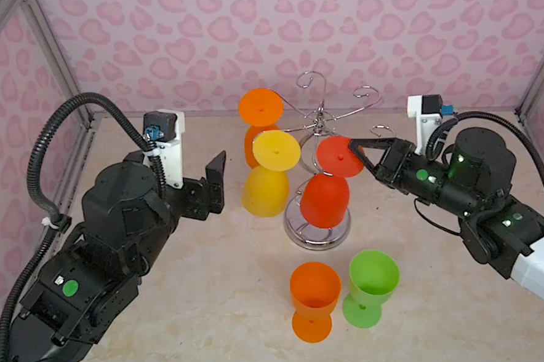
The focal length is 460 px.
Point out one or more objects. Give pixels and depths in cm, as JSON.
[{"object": "green plastic wine glass", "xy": [374, 274], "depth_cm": 82.4}, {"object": "chrome wire wine glass rack", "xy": [308, 128], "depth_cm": 76.6}]
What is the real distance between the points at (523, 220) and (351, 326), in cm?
43.6
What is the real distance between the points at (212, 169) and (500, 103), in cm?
98.5
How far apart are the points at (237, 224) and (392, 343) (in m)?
0.40
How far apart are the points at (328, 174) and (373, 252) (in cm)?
19.4
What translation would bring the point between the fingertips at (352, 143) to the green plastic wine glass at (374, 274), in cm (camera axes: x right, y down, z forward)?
5.7, 23.2, 11.3
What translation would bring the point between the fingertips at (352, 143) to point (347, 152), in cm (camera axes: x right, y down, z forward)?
-0.9, 1.4, -0.8
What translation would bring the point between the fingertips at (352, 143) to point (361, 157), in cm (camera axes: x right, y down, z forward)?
1.0, 2.2, -2.3
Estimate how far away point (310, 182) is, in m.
0.79
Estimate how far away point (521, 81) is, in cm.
119.7
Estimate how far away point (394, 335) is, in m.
0.86
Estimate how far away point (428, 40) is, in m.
1.10
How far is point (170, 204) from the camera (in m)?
0.54
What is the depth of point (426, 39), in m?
1.10
